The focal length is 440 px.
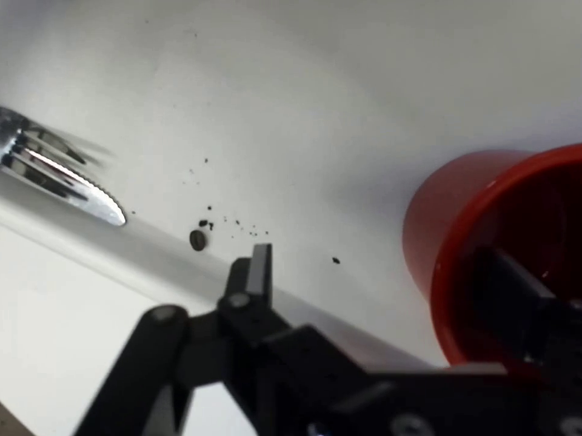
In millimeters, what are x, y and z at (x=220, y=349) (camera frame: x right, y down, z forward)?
(-18, 33, 113)

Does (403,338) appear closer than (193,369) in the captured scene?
No

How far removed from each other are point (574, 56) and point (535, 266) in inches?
3.73

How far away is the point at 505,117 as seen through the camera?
0.661ft

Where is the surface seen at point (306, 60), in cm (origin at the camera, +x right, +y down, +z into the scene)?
(0.7, -7.2, 20.3)

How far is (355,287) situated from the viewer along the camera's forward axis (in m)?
0.225

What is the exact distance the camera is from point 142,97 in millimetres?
213

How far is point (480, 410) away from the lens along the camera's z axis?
3.47 inches

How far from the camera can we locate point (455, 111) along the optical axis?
20.3 centimetres

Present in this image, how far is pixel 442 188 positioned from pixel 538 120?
0.207 ft

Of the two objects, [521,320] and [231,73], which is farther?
[231,73]

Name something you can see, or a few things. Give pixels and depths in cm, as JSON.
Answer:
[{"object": "tray floor", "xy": [294, 108], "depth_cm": 20.9}]

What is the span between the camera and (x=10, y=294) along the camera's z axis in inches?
9.68

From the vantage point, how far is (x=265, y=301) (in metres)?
0.124

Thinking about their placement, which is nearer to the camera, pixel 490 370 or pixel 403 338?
pixel 490 370

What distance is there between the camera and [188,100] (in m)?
0.211

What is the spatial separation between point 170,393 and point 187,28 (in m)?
0.169

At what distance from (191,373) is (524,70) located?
0.608ft
